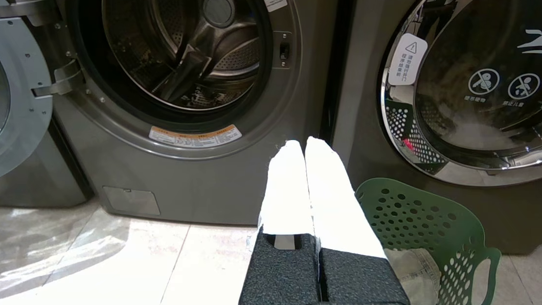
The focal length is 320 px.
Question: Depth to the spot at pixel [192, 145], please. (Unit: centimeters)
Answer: The spot at pixel [192, 145] appears at a camera distance of 85.5 centimeters.

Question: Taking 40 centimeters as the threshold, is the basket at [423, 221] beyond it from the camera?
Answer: yes

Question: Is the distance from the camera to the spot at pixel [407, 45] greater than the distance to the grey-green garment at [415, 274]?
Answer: no

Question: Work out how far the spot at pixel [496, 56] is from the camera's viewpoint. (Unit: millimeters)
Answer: The estimated depth of the spot at pixel [496, 56] from the camera is 597 millimeters.

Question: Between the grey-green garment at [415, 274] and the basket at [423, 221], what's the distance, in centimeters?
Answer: The straight-line distance between the grey-green garment at [415, 274] and the basket at [423, 221] is 13.0 centimeters.

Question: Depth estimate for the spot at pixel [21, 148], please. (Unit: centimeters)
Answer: Along the camera's viewing axis, the spot at pixel [21, 148] is 73.8 centimeters out.

